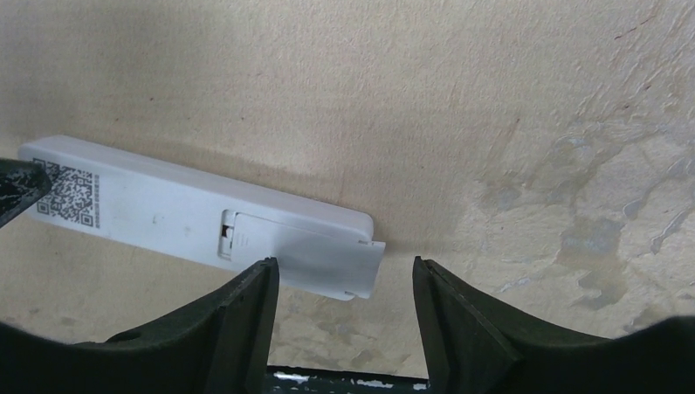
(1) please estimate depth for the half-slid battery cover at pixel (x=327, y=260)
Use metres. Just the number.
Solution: 0.157
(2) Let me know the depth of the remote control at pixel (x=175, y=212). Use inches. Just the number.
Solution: 6.1
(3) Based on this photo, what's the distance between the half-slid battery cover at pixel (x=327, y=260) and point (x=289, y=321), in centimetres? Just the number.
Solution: 5.9
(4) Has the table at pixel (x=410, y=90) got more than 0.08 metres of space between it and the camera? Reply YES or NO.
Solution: YES
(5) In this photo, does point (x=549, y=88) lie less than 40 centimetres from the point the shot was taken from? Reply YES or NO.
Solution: YES
